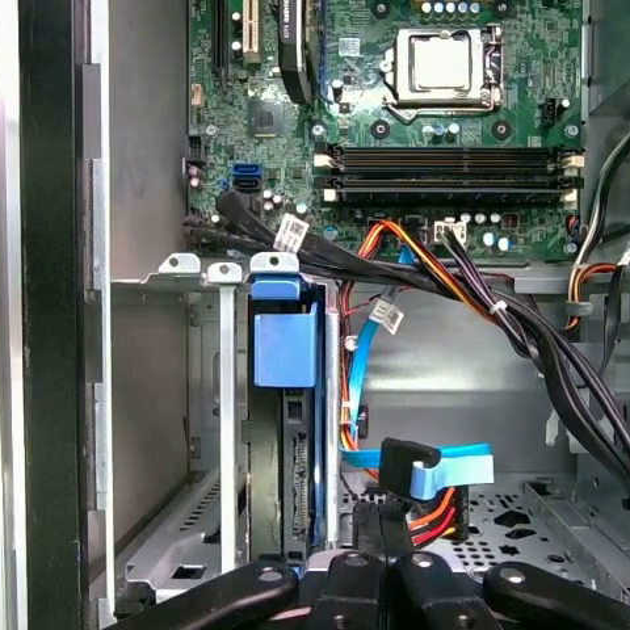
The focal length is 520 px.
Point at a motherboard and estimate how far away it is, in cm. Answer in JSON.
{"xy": [428, 117], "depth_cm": 31.9}
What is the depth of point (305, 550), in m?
0.192
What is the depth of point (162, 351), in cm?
29.2
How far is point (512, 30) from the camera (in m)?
0.317
